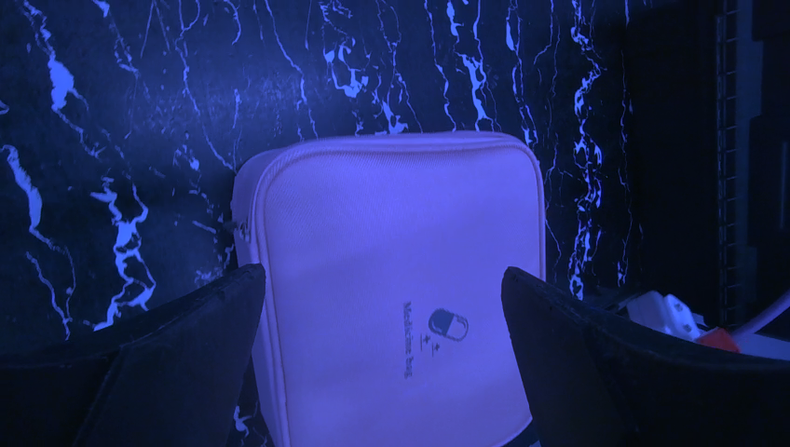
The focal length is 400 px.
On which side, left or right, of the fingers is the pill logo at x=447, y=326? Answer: Right.
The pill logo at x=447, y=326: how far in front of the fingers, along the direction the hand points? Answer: Approximately 0.043 metres.
